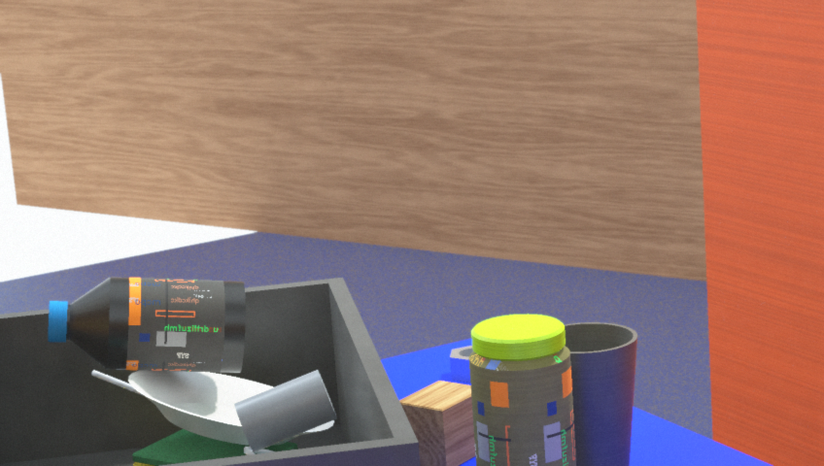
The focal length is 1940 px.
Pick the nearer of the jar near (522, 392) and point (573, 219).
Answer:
The jar near (522, 392).
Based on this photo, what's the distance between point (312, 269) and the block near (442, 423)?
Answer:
4.33 m.
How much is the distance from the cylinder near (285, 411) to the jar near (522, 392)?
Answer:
0.16 m.
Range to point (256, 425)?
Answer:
1.29 m.
